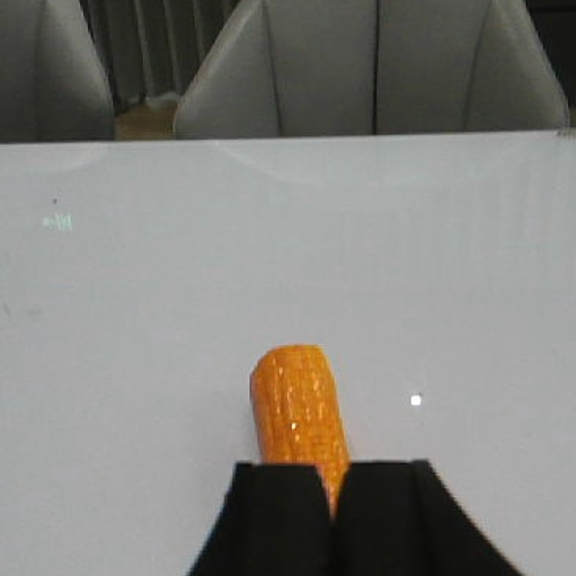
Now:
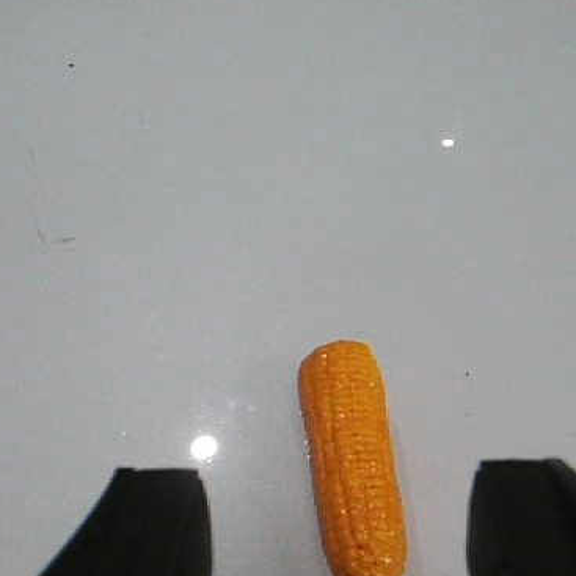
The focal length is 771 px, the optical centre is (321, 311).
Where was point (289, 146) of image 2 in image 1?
[251, 246]
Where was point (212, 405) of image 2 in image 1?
[162, 425]
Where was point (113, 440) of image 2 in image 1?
[56, 454]
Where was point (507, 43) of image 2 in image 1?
[448, 182]
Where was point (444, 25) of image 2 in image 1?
[392, 173]
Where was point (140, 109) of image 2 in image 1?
[114, 226]
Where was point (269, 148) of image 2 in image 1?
[232, 248]
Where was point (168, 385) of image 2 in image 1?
[118, 411]
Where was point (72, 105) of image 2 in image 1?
[51, 225]
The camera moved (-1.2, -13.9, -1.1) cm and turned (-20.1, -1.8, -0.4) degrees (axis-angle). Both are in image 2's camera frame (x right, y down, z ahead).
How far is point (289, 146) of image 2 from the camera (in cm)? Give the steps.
In image 1: (251, 246)
Lens distortion: small
Without the rotation = (251, 246) rotated by (20.1, 1.8, 0.4) degrees = (271, -47)
Disparity in y = -47 - 146 = -193 px
Pixels from centre = -47 - 311 = -358 px
Depth = (focal length × move down - pixels from centre × move ahead) / disparity = (771 × (-13.9) - (-358) × (-1.1)) / (-193) = (-10716.9 - 393.8) / (-193) = -11110.7 / (-193) = 57.6 cm
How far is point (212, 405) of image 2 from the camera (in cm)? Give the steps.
In image 1: (162, 425)
Lens distortion: small
Without the rotation = (162, 425) rotated by (20.1, 1.8, 0.4) degrees = (186, 151)
Disparity in y = 151 - 405 = -254 px
Pixels from centre = 151 - 311 = -160 px
Depth = (focal length × move down - pixels from centre × move ahead) / disparity = (771 × (-13.9) - (-160) × (-1.1)) / (-254) = (-10716.9 - 176) / (-254) = -10892.9 / (-254) = 42.9 cm
